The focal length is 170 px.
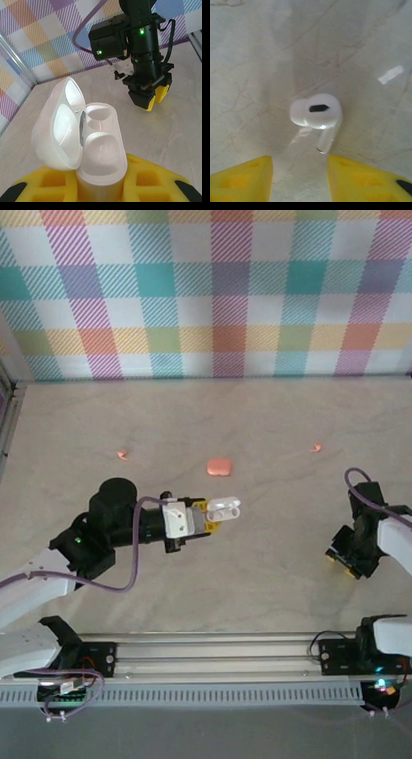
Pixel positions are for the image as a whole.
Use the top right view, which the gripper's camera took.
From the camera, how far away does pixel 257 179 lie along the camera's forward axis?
0.06 m

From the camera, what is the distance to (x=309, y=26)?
0.06m

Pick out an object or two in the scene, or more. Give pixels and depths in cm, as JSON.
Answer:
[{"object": "earbud", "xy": [315, 111], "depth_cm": 7.2}]

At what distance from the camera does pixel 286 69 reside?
0.238 ft

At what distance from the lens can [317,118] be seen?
0.07m

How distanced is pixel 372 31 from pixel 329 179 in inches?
2.91

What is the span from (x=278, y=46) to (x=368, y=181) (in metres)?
0.07

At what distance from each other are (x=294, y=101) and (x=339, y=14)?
41mm

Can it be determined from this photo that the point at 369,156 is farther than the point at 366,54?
Yes

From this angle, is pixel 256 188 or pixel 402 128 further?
pixel 402 128

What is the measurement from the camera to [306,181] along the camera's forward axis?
10.3cm

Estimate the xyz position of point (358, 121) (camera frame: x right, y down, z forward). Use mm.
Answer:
(23, 10, 82)

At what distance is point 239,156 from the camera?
9.8cm

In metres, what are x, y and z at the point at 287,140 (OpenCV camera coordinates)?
(-0.013, 0.022, 0.090)

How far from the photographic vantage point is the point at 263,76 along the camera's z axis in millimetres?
75

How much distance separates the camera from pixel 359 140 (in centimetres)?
8.6

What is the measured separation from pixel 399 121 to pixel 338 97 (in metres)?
0.03
